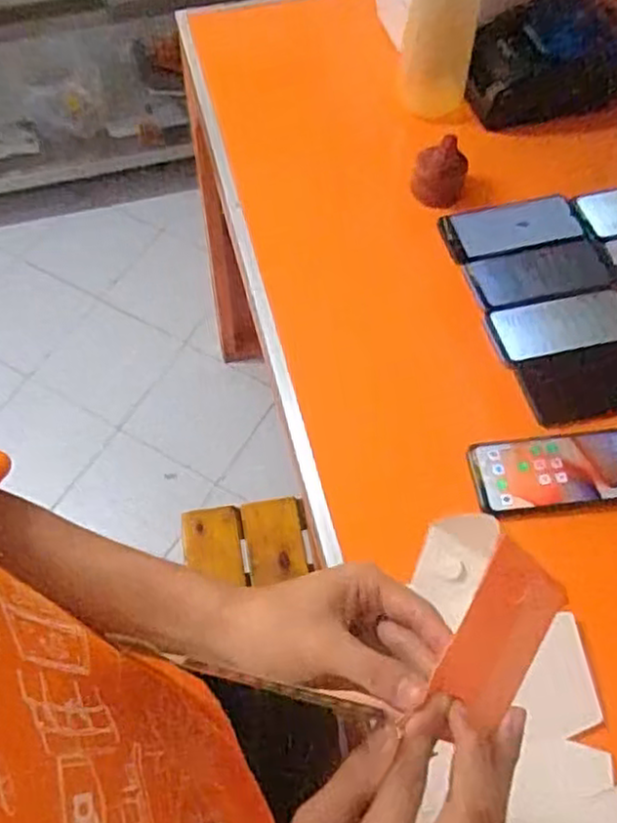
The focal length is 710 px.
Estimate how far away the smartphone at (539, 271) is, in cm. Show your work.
Opposite edges: (472, 288), (605, 262)
Actual size across the line of sight ≈ 16.0 cm
Apparent size = sqrt((605 - 472)^2 + (288 - 262)^2) = 136 px
Distance = focal length * actual size / apparent size = 710 * 16.0 / 136 = 83.5 cm
